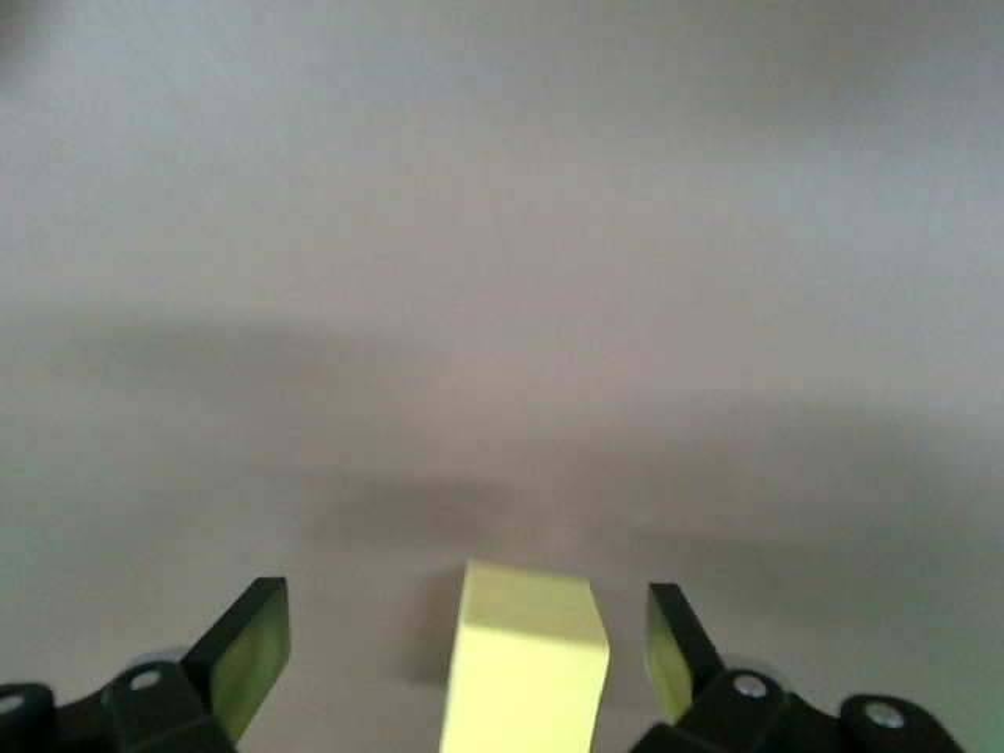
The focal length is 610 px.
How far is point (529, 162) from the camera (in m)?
0.26
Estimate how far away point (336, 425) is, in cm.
28.9
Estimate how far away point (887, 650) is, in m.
0.31
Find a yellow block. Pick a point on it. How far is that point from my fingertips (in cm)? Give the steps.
Where the fingertips would meet: pixel (468, 613), depth ≈ 16.4 cm
Yellow block: pixel (524, 659), depth ≈ 24.3 cm
Forward = object depth - fingertip depth = 24.3 - 16.4 = 7.9 cm
Right of the fingertips ≈ 1.7 cm
Down from the fingertips ≈ 4.9 cm
Distance = sqrt(forward^2 + right^2 + down^2) = sqrt(7.9^2 + 1.7^2 + 4.9^2) = 9.5 cm
